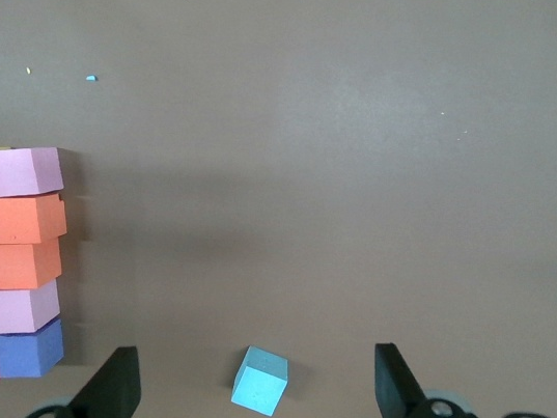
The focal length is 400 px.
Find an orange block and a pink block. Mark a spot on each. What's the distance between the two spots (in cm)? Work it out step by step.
Orange block: at (20, 265), depth ≈ 52.0 cm
Pink block: at (18, 311), depth ≈ 52.8 cm
Offset in the image plane ≈ 6.4 cm
Depth offset = 52.8 − 52.0 = 0.8 cm
Total distance = √(offset in the image plane² + depth offset²) = √(6.4² + 0.8²) = 6.4 cm
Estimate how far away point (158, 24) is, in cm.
53.3
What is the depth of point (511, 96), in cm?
54.1
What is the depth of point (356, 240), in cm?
57.3
